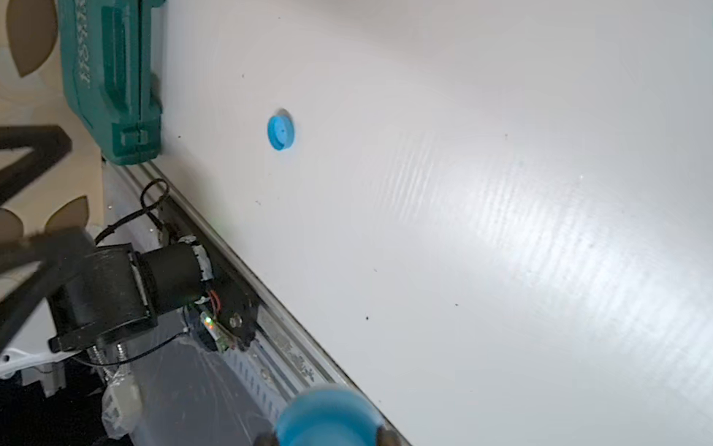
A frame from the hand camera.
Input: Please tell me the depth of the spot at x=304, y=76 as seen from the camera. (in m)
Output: 0.330 m
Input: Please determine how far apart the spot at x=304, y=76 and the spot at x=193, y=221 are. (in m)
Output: 0.243 m
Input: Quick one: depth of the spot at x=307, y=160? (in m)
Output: 0.352 m
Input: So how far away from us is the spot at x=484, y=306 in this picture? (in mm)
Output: 281 mm
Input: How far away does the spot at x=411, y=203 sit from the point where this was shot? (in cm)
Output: 29.6 cm
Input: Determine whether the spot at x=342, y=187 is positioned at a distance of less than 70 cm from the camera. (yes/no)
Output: yes
